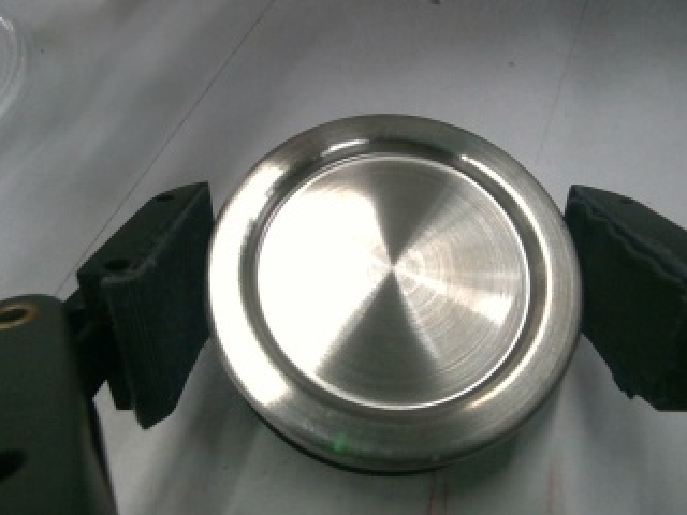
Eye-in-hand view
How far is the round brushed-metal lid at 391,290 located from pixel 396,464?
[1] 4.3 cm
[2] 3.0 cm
2

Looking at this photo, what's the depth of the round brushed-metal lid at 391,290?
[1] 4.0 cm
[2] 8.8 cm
2

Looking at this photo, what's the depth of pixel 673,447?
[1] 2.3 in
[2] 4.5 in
2

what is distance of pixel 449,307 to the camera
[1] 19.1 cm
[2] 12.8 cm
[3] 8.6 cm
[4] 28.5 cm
3

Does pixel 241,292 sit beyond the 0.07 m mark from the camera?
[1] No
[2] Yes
2

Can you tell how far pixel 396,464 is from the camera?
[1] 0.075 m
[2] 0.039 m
1

